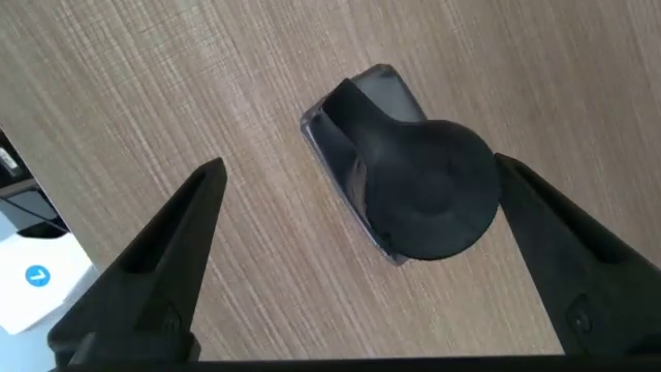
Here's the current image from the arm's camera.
Point (522, 138) lies at roughly 0.208 metres from the camera.
The camera sees point (216, 29) at a depth of 0.184 metres.
Point (491, 322) lies at roughly 0.228 metres from the camera.
